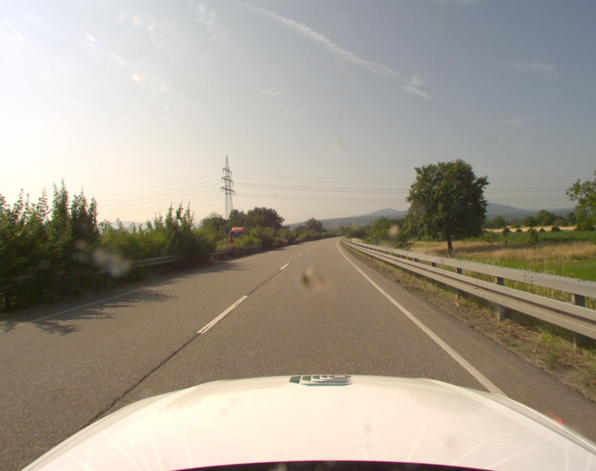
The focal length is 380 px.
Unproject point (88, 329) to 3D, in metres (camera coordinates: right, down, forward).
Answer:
(-3.65, 1.63, 6.78)

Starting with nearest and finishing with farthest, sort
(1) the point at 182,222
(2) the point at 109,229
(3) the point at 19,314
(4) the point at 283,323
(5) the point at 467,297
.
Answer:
(4) the point at 283,323 → (5) the point at 467,297 → (3) the point at 19,314 → (2) the point at 109,229 → (1) the point at 182,222

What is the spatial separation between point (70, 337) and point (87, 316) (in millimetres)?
1887

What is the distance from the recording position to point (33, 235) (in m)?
9.46

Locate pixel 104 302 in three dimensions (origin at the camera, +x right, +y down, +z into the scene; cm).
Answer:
(-497, 171, 995)

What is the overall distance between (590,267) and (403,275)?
37388 millimetres

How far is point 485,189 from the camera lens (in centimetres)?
6157

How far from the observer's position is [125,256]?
13.7m

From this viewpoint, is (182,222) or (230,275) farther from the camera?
(182,222)

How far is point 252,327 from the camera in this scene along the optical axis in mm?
6522

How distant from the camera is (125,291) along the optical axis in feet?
38.6

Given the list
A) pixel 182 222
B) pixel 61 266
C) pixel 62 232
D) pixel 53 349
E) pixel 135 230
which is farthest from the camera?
pixel 182 222

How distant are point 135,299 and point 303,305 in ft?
15.4

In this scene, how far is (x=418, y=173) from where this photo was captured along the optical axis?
66.6 m

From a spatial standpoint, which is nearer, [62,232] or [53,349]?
[53,349]

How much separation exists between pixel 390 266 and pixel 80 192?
12.2 m

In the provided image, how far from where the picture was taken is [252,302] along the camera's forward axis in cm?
901

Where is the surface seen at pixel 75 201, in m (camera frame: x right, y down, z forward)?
(-6.47, -0.98, 11.30)

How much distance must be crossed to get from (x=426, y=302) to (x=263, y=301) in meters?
3.83

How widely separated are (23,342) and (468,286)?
25.1ft

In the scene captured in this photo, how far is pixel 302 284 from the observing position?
12.2 metres

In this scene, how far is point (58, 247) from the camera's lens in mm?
9768

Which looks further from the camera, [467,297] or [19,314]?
[19,314]
